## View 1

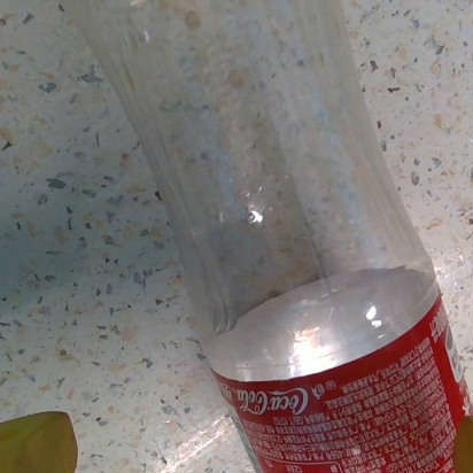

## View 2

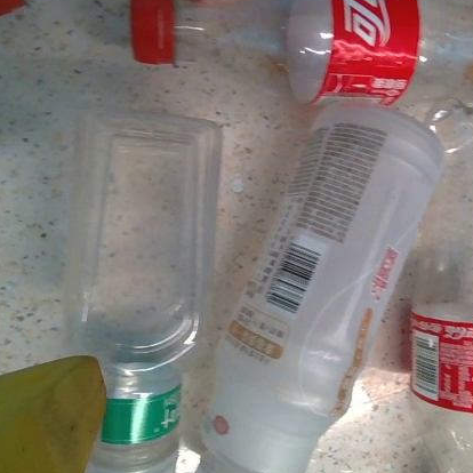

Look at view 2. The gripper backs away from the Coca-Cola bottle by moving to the left.
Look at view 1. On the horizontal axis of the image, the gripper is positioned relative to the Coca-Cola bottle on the left.
